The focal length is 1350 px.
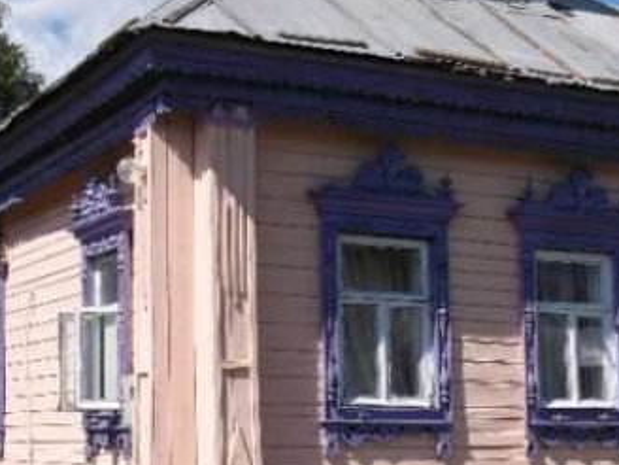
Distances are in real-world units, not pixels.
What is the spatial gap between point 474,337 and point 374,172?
1.44 metres

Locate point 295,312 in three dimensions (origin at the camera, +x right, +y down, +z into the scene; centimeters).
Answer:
(-10, 55, 927)

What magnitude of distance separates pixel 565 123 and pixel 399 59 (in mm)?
1718

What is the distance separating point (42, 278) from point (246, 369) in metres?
3.60

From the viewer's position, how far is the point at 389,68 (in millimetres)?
9526

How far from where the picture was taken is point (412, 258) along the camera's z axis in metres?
9.93

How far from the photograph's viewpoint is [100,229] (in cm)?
1029

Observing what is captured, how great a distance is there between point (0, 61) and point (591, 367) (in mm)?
29303

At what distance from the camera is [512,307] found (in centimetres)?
1016

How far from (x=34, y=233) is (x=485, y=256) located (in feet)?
13.8

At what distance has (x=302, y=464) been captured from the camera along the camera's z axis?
9.11 m

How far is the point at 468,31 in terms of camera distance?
11.0 meters

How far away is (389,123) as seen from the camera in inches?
382

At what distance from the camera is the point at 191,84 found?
8.92 m

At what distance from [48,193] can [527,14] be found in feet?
14.9

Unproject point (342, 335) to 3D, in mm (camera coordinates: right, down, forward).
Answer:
(231, 719, 9440)

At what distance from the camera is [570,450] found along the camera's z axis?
10.2 metres

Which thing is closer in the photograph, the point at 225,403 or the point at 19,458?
the point at 225,403

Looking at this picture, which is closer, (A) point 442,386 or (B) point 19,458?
(A) point 442,386

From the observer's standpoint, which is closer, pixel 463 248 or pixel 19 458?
pixel 463 248

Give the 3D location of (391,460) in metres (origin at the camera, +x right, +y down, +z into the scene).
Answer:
(0.57, 1.59, 9.43)
